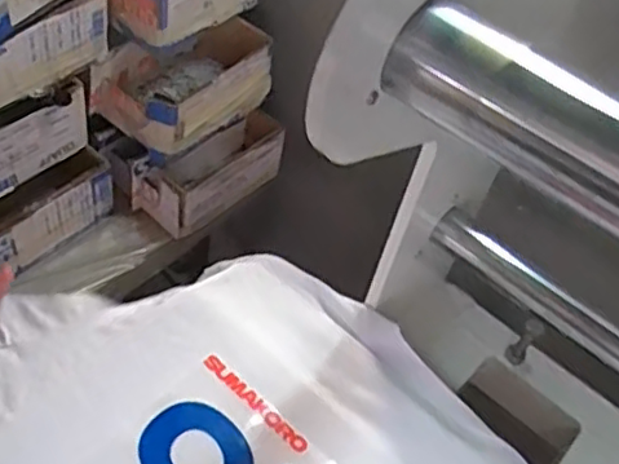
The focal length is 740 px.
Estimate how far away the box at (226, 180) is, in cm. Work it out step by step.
Edge pixels: (135, 207), (282, 127)
Physical span ≈ 18.1 cm
Span in pixels = √((282 - 135)² + (207 - 127)²) = 167 px
Depth = focal length × physical span / span in pixels = 740 × 18.1 / 167 = 80.2 cm
